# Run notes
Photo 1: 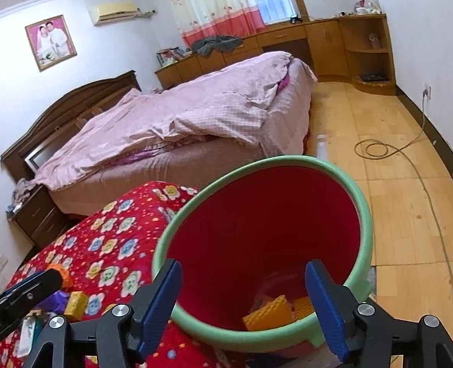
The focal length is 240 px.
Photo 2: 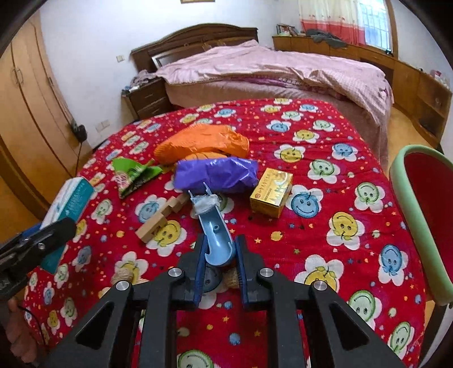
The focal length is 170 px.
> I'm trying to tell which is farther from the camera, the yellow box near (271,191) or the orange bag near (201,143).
The orange bag.
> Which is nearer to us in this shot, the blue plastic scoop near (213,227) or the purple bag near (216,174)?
The blue plastic scoop.
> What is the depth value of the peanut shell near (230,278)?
Approximately 110 millimetres.
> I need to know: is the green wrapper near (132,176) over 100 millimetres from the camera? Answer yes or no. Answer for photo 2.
Yes.
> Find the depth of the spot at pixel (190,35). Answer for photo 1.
Approximately 3076 millimetres.
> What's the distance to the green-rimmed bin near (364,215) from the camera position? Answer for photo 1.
Approximately 198 millimetres.
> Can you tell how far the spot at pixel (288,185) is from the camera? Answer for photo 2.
Approximately 143 millimetres.
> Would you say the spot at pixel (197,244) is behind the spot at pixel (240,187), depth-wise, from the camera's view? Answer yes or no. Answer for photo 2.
No.
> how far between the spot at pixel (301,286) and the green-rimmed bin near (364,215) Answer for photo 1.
Approximately 252 millimetres.
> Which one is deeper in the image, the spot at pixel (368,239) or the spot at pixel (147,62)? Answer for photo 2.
The spot at pixel (147,62).
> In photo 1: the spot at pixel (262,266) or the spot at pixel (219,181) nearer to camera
The spot at pixel (219,181).
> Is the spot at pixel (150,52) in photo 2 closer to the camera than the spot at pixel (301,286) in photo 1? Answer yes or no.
No.
